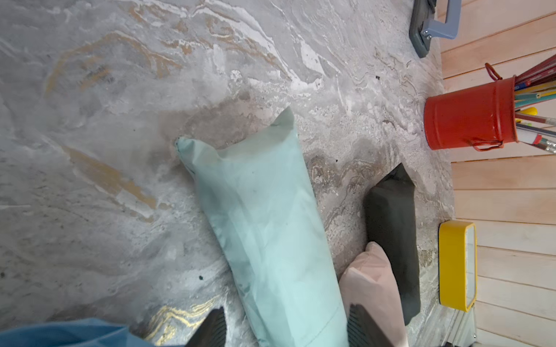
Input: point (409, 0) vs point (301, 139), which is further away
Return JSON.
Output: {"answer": "point (409, 0)"}
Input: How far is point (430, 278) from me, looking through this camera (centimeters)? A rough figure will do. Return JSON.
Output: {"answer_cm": 42}
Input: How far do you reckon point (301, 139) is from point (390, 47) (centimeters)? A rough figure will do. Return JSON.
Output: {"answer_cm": 23}
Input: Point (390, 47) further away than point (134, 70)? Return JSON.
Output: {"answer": true}
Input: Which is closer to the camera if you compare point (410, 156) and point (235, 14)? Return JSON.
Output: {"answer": "point (235, 14)"}
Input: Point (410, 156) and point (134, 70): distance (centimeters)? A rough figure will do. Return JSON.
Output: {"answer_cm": 37}
